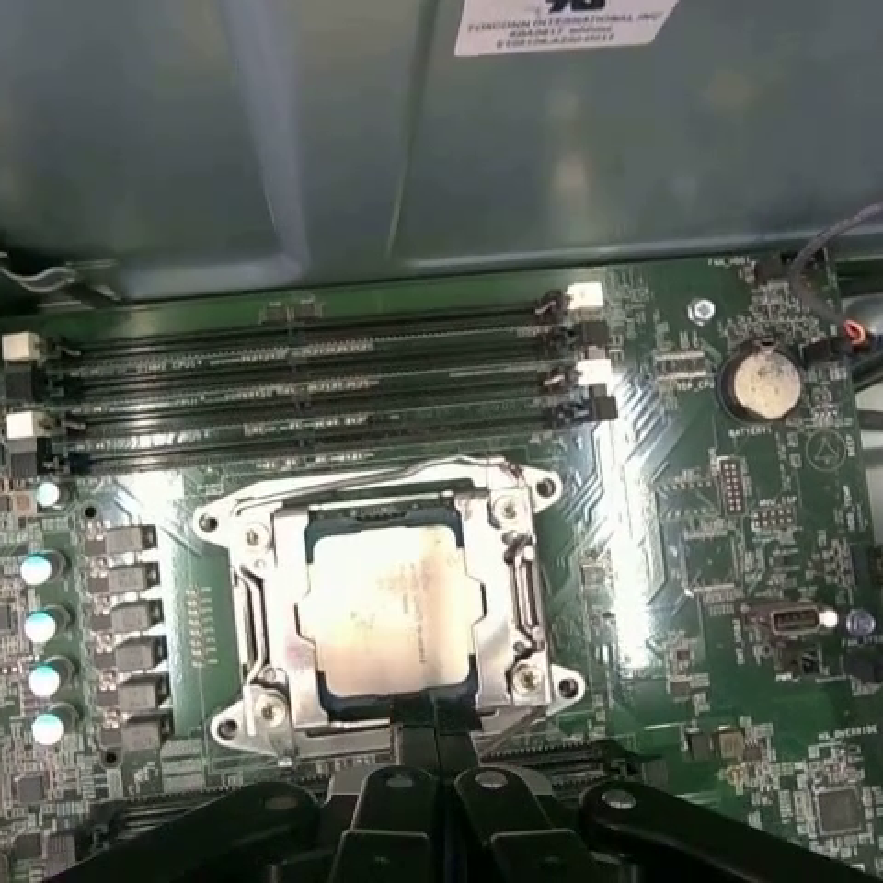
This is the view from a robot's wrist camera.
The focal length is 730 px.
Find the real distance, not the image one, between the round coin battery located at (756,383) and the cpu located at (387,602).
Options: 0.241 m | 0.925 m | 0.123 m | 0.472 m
0.123 m
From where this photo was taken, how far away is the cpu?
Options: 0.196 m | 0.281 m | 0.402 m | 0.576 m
0.196 m
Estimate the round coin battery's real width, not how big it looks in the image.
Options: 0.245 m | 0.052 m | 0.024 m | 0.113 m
0.024 m
